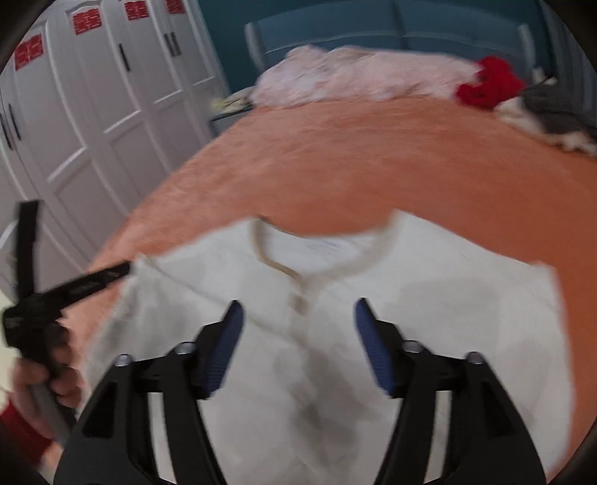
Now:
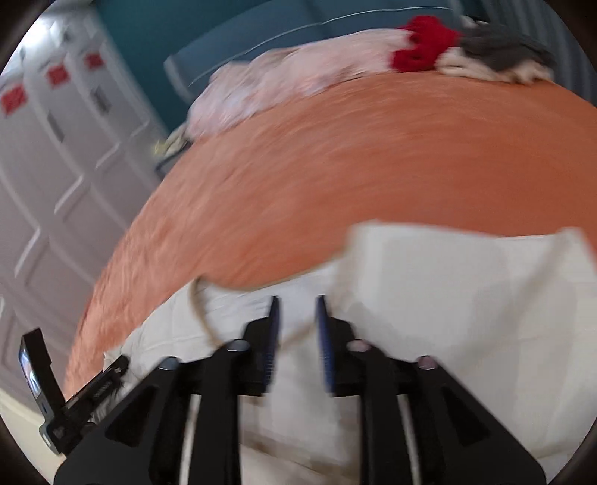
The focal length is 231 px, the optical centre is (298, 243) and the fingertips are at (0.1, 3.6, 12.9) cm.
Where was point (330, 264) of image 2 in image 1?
[373, 235]
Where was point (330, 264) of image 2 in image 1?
[372, 235]
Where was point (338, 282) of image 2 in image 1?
[377, 249]
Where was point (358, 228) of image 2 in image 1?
[399, 212]
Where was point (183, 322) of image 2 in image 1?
[239, 250]
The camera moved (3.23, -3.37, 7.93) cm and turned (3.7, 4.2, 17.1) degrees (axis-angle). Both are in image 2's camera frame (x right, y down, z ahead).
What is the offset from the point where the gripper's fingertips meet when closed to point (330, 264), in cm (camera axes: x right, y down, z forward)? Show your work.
In image 1: (372, 235)
Lens distortion: too large to triangulate
Estimated depth: about 19.1 cm
Right of the camera = (x - centre x) * depth / focal length = (330 - 298) * 19.1 / 231 = 2.6 cm
Down from the camera = (y - centre y) * depth / focal length = (264 - 243) * 19.1 / 231 = 1.7 cm
Offset = (right, down, depth) - fingertips = (2.6, 1.7, 19.1) - (0.1, 3.6, 12.9) = (2.5, -1.9, 6.2) cm
Between the fingers? no
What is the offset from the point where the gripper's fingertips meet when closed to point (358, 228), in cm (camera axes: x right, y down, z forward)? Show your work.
In image 1: (399, 212)
Lens distortion: too large to triangulate
Estimated depth: about 16.9 cm
Right of the camera = (x - centre x) * depth / focal length = (358 - 298) * 16.9 / 231 = 4.4 cm
Down from the camera = (y - centre y) * depth / focal length = (228 - 243) * 16.9 / 231 = -1.1 cm
Offset = (right, down, depth) - fingertips = (4.4, -1.1, 16.9) - (0.1, 3.6, 12.9) = (4.3, -4.7, 4.0) cm
Between the fingers? no
